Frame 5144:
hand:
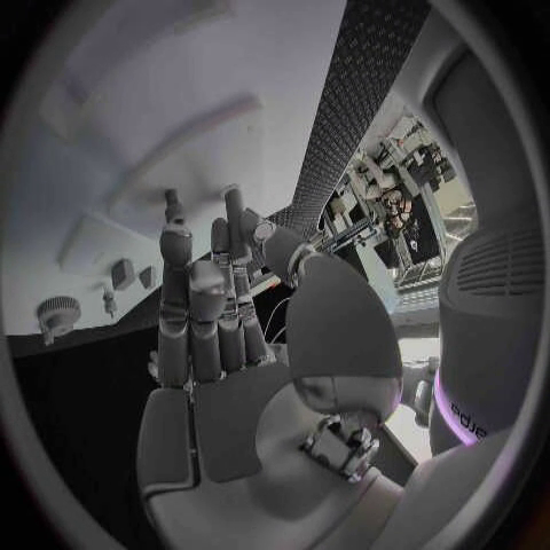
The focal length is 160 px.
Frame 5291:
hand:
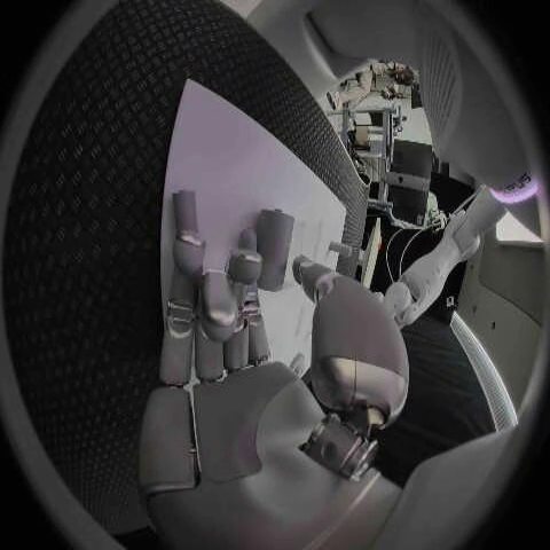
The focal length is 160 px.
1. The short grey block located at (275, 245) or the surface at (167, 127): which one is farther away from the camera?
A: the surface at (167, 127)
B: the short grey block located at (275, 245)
B
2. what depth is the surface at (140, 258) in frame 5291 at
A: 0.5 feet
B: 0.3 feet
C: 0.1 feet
B
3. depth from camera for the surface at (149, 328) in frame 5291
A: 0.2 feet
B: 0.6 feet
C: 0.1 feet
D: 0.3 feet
D
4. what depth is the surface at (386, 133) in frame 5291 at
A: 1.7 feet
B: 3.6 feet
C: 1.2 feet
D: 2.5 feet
D
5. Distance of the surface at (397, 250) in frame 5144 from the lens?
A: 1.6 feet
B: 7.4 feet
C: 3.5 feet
B
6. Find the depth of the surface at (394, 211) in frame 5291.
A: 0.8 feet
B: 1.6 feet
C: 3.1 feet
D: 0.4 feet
C
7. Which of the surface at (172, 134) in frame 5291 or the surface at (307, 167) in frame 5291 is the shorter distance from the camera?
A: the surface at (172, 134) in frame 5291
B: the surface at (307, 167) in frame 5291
A
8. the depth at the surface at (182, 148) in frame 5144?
0.2 feet
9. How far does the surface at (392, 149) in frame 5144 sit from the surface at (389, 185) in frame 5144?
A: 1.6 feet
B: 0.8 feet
A
